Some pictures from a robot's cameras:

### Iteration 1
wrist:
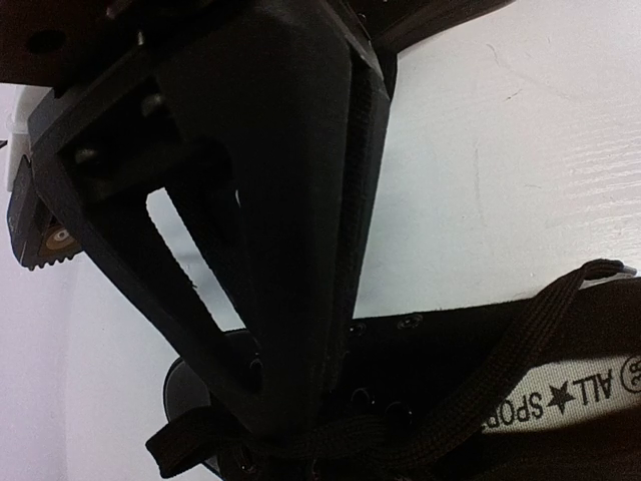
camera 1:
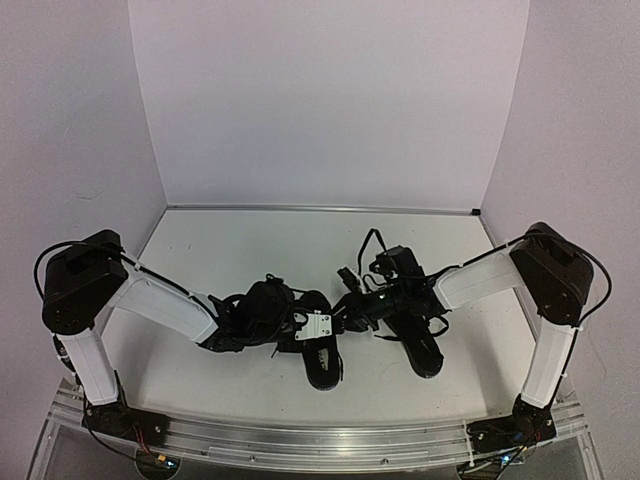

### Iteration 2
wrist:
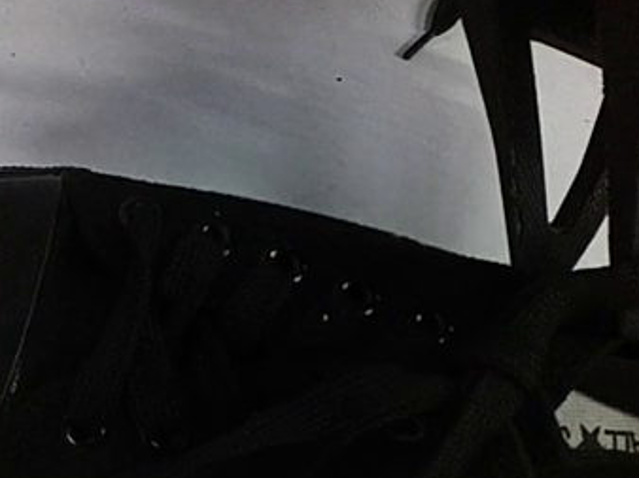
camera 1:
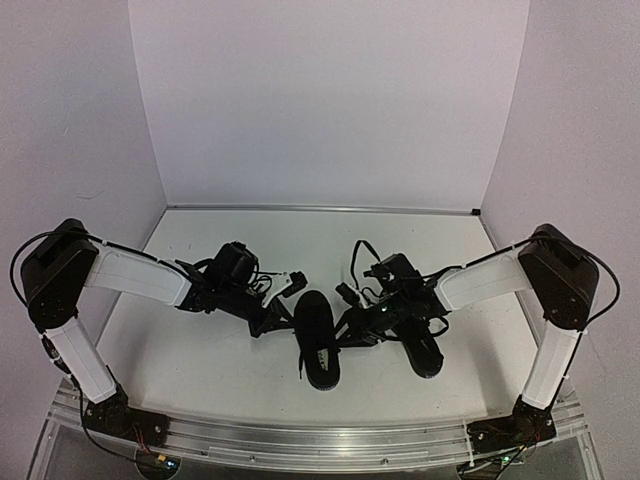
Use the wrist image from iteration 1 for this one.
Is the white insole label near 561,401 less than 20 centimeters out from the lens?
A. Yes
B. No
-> A. Yes
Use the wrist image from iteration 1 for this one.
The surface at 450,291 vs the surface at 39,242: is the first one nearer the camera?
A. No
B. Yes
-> A. No
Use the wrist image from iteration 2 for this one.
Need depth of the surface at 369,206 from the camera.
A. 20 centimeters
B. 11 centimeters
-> A. 20 centimeters
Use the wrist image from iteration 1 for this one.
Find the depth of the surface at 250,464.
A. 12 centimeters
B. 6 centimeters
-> A. 12 centimeters
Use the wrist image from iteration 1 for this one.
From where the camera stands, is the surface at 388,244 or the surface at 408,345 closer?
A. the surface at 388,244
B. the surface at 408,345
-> B. the surface at 408,345
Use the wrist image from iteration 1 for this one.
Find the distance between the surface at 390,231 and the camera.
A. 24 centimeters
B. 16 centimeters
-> B. 16 centimeters
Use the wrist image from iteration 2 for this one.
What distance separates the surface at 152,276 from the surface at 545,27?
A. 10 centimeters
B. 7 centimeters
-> A. 10 centimeters
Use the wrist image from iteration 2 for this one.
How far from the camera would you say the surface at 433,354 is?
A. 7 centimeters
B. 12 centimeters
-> B. 12 centimeters
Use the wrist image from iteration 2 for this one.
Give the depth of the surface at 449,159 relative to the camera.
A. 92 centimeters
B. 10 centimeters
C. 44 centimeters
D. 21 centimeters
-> D. 21 centimeters
